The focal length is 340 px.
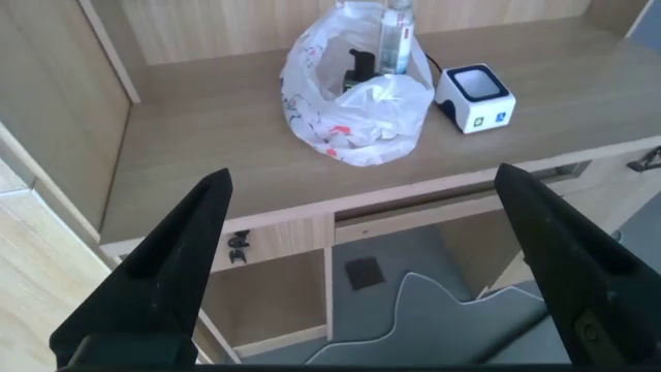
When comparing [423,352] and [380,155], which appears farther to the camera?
[423,352]

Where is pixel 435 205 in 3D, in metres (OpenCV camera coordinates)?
(0.181, 0.014, 0.585)

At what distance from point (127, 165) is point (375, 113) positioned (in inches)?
14.88

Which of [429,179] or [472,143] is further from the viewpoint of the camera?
[472,143]

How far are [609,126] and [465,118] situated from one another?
288mm

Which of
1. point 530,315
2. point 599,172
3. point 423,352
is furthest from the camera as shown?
point 530,315

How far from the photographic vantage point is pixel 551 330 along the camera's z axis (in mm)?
1048

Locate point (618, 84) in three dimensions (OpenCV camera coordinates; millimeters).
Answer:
(594, -235, 697)

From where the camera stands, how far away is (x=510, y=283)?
3.344 feet

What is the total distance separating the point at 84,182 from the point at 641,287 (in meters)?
0.514

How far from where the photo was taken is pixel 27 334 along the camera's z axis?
0.526 metres

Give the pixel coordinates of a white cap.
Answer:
(401, 3)

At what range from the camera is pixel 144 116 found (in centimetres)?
58.7

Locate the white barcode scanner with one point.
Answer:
(474, 97)

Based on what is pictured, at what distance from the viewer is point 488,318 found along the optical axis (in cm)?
104.6

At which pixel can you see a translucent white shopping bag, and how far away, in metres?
[355, 93], 0.428 metres

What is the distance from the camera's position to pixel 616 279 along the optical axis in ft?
0.252

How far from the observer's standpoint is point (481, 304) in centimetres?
107.0

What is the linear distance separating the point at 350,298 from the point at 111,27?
0.897 m

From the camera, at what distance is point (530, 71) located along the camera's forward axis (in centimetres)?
71.6
